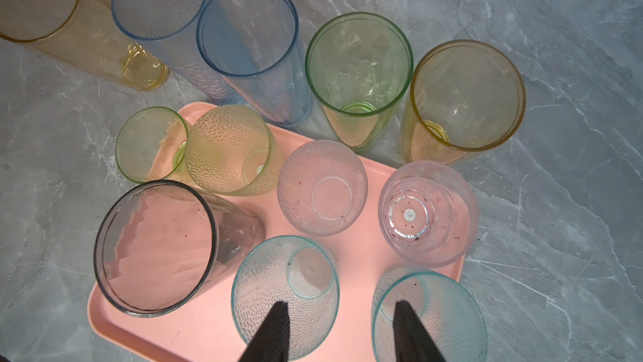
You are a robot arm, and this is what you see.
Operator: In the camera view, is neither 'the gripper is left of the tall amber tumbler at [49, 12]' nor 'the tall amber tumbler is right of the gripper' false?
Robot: no
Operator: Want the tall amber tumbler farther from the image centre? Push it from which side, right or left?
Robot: right
